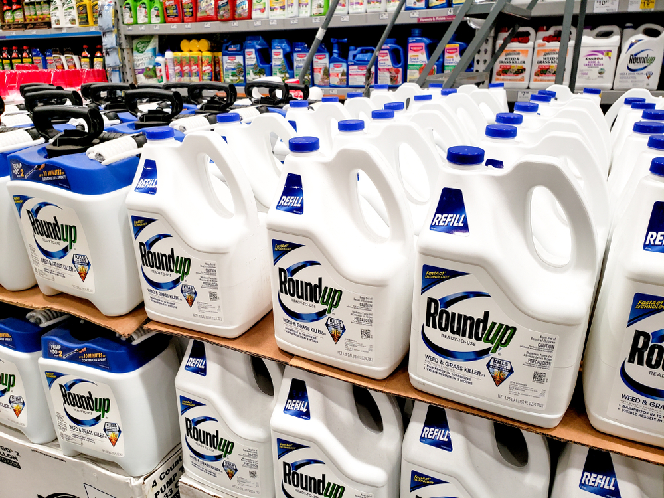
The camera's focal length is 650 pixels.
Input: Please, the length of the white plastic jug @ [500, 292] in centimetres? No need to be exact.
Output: End to end, the white plastic jug @ [500, 292] spans about 28 cm.
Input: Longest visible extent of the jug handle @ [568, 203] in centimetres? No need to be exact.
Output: The true length of the jug handle @ [568, 203], not its pixel size, is 14 cm.
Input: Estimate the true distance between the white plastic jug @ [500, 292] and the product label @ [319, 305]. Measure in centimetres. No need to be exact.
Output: The white plastic jug @ [500, 292] and the product label @ [319, 305] are 24 cm apart.
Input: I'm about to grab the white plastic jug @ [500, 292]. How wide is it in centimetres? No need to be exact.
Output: The white plastic jug @ [500, 292] measures 19 cm across.
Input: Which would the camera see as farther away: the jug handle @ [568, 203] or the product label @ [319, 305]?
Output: Of the jug handle @ [568, 203] and the product label @ [319, 305], the camera is farther from the product label.
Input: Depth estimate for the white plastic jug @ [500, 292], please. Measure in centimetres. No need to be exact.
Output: The distance between the lens and the white plastic jug @ [500, 292] is 70 cm.
